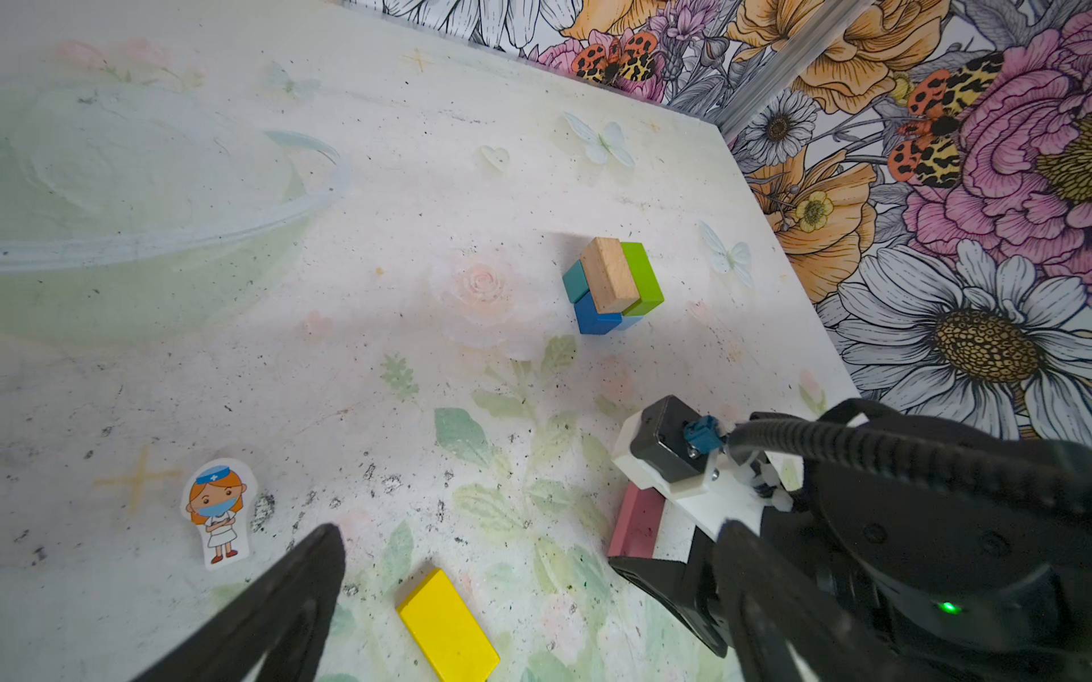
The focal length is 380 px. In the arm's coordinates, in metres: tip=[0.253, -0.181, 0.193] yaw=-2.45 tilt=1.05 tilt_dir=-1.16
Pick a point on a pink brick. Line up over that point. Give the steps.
Pink brick: at (635, 523)
Spot straight below the gripper: (401, 558)
Offset right in the picture ≈ 0.169 m
Offset up in the picture ≈ 0.021 m
Picture right, in the arm's axes = (cos(yaw), sin(yaw)) = (cos(-2.45), sin(-2.45)) = (-0.770, -0.638)
Picture up, in the arm's axes = (-sin(yaw), cos(yaw)) = (0.638, -0.770)
Move = offset right × picture right + offset up × picture up = 0.169 × (-0.770, -0.638) + 0.021 × (0.638, -0.770) = (-0.117, -0.124) m
New position = tip + move = (0.253, -0.181) + (-0.117, -0.124) = (0.136, -0.305) m
Length of the move = √((-0.117)² + (-0.124)²) = 0.170 m
Lined up to begin with (within 0.02 m)? 0.170 ≥ 0.02, so no
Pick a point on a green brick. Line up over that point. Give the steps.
Green brick: at (641, 277)
Spot straight below the gripper: (401, 558)
Offset right in the picture ≈ 0.173 m
Offset up in the picture ≈ 0.210 m
Picture right, in the arm's axes = (cos(yaw), sin(yaw)) = (cos(-2.45), sin(-2.45)) = (-0.770, -0.638)
Picture up, in the arm's axes = (-sin(yaw), cos(yaw)) = (0.638, -0.770)
Move = offset right × picture right + offset up × picture up = 0.173 × (-0.770, -0.638) + 0.210 × (0.638, -0.770) = (0.001, -0.272) m
New position = tip + move = (0.253, -0.181) + (0.001, -0.272) = (0.254, -0.453) m
Length of the move = √(0.001² + (-0.272)²) = 0.272 m
Lined up to begin with (within 0.02 m)? 0.272 ≥ 0.02, so no
